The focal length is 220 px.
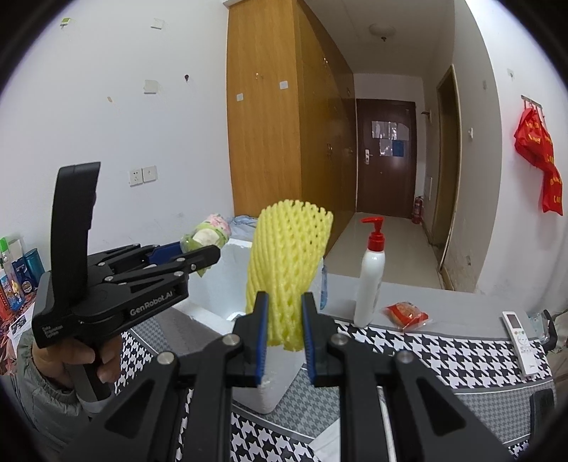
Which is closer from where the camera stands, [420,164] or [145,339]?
[145,339]

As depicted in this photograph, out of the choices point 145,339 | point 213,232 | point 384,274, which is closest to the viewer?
point 213,232

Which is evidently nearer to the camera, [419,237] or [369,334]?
[369,334]

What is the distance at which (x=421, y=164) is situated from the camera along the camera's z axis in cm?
291.9

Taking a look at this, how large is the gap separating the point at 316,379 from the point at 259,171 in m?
1.551

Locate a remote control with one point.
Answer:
[521,341]

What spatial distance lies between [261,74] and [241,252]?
4.804ft

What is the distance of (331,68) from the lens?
1726 millimetres

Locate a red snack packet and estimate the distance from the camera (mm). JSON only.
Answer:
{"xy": [406, 314], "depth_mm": 346}

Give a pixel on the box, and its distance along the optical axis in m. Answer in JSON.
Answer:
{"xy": [234, 281], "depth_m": 0.364}

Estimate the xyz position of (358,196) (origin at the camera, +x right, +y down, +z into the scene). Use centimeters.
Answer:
(130.0, -79.8, 364.8)

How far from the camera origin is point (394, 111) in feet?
9.133

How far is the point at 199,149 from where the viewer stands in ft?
4.199

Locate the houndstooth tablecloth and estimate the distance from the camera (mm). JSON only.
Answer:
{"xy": [443, 352], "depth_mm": 268}

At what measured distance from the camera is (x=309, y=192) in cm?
154.3

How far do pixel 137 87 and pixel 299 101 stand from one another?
1.008 m

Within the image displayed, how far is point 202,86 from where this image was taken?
1138 mm

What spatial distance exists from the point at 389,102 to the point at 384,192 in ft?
5.212

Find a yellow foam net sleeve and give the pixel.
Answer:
(288,262)

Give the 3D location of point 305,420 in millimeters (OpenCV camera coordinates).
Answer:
(27, 229, 208)

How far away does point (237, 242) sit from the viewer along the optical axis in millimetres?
349

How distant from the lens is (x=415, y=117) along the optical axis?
265.9 centimetres
